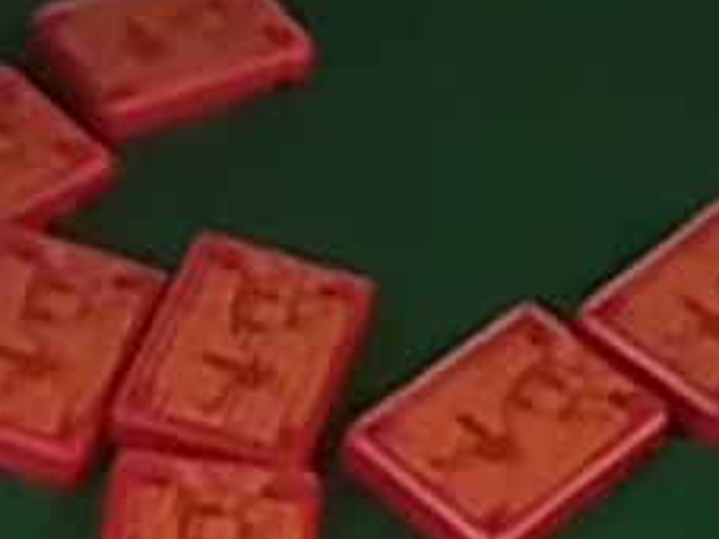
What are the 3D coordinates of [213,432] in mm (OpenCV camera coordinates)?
(-39, 44, 644)

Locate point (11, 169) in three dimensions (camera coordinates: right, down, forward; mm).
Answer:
(-105, -30, 719)

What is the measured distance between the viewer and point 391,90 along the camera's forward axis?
775 millimetres

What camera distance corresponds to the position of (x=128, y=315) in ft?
2.218

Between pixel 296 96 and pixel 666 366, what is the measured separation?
6.90 inches

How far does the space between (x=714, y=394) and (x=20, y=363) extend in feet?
0.639

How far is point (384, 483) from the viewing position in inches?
25.54

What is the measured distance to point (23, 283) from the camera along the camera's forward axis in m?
0.679

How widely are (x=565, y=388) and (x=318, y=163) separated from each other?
0.186 m

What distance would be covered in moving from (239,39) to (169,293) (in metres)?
0.128

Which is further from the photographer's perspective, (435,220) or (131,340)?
(435,220)

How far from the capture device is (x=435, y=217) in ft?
2.810

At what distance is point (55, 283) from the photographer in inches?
26.74

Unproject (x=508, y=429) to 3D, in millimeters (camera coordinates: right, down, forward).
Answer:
(40, 43, 651)

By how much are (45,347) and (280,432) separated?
0.232 feet

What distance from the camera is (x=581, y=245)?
0.813 meters

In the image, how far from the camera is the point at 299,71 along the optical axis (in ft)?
2.563

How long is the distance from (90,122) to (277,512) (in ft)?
0.605

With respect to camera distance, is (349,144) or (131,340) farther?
(349,144)

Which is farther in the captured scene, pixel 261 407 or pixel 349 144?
pixel 349 144

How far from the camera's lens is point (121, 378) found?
26.02 inches
